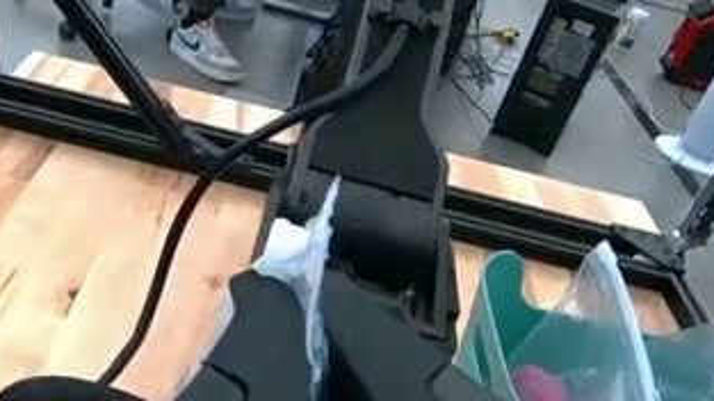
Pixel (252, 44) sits 9.4 feet from the camera.
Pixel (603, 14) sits 8.3 feet from the camera.
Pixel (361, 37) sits 1.1 feet from the camera.
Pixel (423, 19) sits 1.2 feet from the camera.
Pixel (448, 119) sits 9.1 feet from the camera.
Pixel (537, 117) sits 8.9 feet from the camera.
